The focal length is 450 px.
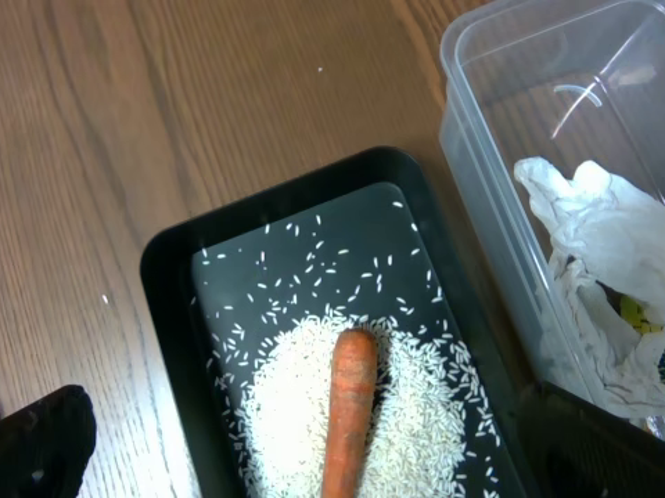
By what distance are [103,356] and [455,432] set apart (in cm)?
24.7

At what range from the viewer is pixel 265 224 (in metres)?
0.313

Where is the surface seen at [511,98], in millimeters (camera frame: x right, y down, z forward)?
(121, -102, 313)

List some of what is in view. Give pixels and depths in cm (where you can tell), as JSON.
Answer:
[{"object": "clear tub", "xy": [464, 83]}, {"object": "black tray", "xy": [166, 263], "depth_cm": 29.7}, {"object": "carrot", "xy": [347, 417], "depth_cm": 26.9}]

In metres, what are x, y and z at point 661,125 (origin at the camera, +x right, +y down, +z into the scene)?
(0.196, -0.074, 0.280)

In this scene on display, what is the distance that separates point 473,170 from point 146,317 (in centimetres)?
23.9

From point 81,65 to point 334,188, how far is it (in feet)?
0.786

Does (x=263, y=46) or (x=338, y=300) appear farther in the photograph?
(x=263, y=46)

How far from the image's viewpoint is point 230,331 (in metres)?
0.305

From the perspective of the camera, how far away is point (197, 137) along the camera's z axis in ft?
1.091

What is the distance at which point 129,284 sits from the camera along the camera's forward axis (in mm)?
321

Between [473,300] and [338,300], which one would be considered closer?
[473,300]

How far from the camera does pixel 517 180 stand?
11.54 inches

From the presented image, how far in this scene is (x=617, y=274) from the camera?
26.0 centimetres

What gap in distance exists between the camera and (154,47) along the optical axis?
348 mm

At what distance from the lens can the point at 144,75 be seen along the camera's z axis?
345mm

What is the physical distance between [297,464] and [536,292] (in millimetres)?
183

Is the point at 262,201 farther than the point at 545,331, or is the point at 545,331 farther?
the point at 262,201
